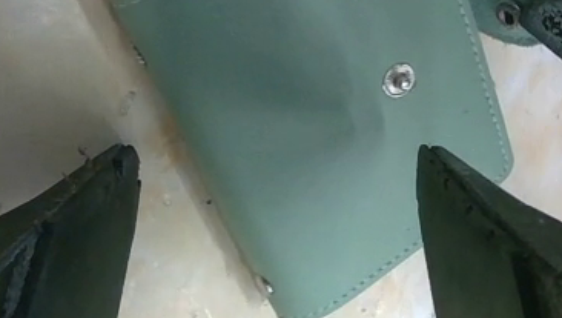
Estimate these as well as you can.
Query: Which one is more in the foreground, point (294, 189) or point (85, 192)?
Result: point (85, 192)
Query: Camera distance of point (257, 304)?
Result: 0.195 metres
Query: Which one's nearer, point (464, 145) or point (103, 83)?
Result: point (103, 83)
